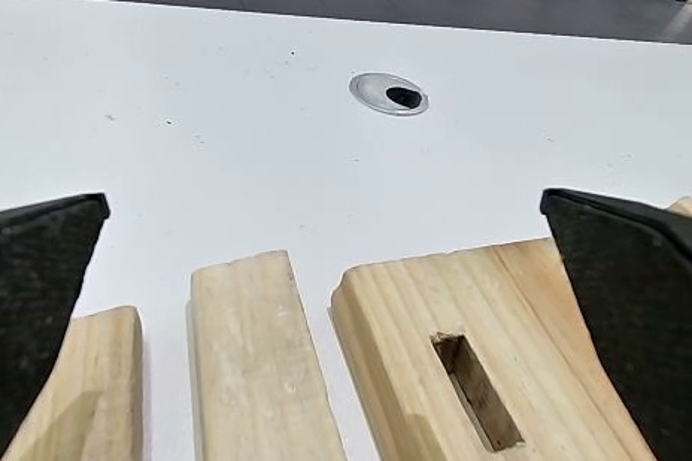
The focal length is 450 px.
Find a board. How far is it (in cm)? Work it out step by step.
Location: (275, 458)
Edge pixels: (201, 421), (325, 389)
Apparent size = √((325 − 201)² + (421 − 389)²) = 128 px
Real size ≈ 3.5 cm
Distance = focal length × real size ÷ apparent size = 450 × 3.5 ÷ 128 = 12.3 cm
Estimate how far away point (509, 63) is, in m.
0.45
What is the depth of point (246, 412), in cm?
12.5
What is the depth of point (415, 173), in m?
0.27
